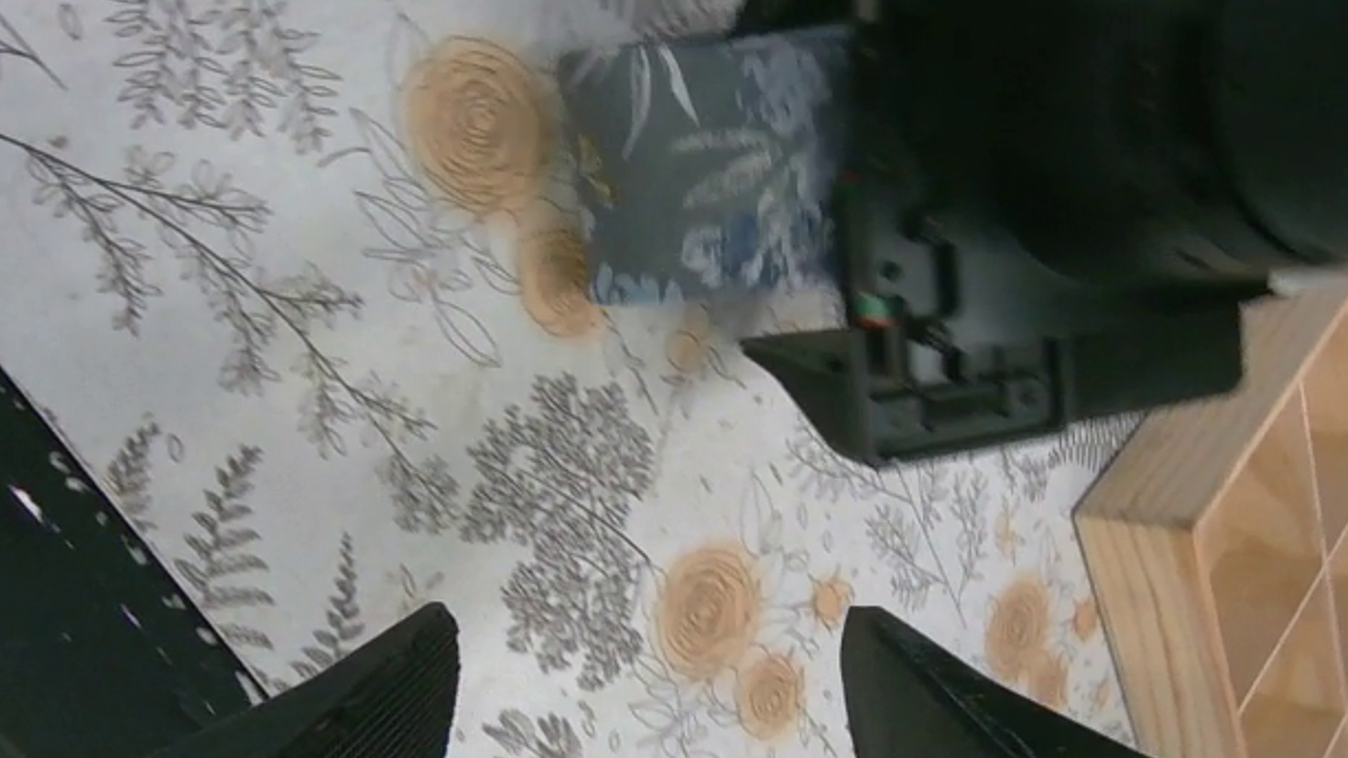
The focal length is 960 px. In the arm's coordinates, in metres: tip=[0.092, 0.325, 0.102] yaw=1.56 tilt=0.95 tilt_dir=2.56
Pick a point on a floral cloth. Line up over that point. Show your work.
Floral cloth: pixel (216, 175)
Spot straight below the gripper: (411, 551)
Error right in the image ≈ -0.040 m
Error up in the image ≈ 0.082 m
Image right, in the arm's axes = (cos(yaw), sin(yaw)) = (cos(1.56), sin(1.56)) = (0.011, 1.000)
Image up, in the arm's axes = (-sin(yaw), cos(yaw)) = (-1.000, 0.011)
Move = error right * image right + error up * image up = -0.040 * (0.011, 1.000) + 0.082 * (-1.000, 0.011) = (-0.082, -0.039) m
New position = tip + move = (0.092, 0.325) + (-0.082, -0.039) = (0.010, 0.286) m
Length of the move = sqrt((-0.082)^2 + (-0.039)^2) = 0.091 m
Lined up already (within 0.02 m)? 0.091 >= 0.02, so no
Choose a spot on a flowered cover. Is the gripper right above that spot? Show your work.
Flowered cover: pixel (703, 115)
Spot straight below the gripper: (411, 551)
Error right in the image ≈ 0.040 m
Error up in the image ≈ 0.092 m
Image right, in the arm's axes = (cos(yaw), sin(yaw)) = (cos(1.56), sin(1.56)) = (0.011, 1.000)
Image up, in the arm's axes = (-sin(yaw), cos(yaw)) = (-1.000, 0.011)
Move = error right * image right + error up * image up = 0.040 * (0.011, 1.000) + 0.092 * (-1.000, 0.011) = (-0.092, 0.041) m
New position = tip + move = (0.092, 0.325) + (-0.092, 0.041) = (0.000, 0.366) m
Length of the move = sqrt((-0.092)^2 + 0.041^2) = 0.101 m
Lined up (within 0.02 m)? 0.101 >= 0.02, so no
